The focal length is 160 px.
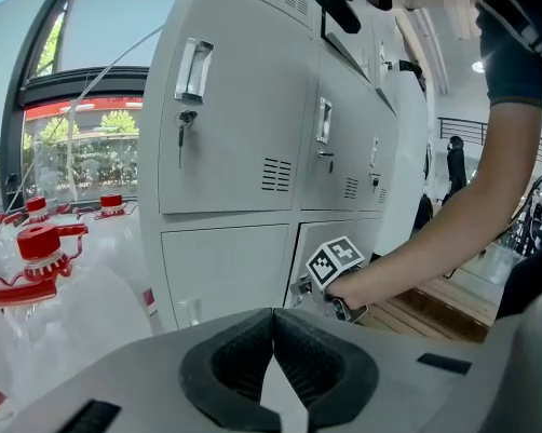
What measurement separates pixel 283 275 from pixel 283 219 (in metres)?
0.16

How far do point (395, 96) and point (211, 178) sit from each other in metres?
0.90

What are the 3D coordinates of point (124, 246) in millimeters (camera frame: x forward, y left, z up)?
(335, 381, -73)

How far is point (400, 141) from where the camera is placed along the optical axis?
0.67m

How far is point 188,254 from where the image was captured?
0.26m

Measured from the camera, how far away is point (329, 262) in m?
0.28

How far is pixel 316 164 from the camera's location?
0.38 meters

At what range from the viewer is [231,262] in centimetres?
31.2

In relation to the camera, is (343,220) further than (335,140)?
Yes

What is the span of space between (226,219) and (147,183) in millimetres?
140

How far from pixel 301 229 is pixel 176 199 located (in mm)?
290

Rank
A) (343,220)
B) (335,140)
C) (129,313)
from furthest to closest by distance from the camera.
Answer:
(343,220)
(335,140)
(129,313)

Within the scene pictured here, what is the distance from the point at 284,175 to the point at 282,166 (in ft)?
0.06

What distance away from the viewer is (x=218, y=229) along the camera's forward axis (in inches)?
11.05

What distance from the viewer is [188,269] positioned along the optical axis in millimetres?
264

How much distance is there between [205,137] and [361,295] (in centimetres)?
36.7

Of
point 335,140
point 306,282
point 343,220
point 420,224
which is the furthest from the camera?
point 420,224

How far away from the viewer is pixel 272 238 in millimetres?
358

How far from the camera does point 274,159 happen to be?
0.31 meters

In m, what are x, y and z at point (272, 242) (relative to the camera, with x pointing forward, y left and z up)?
(0.361, -0.004, -0.058)

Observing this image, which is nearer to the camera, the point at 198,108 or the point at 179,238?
the point at 198,108

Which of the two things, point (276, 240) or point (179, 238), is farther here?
point (276, 240)

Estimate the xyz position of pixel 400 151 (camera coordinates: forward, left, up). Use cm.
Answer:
(67.0, -64.1, 33.4)
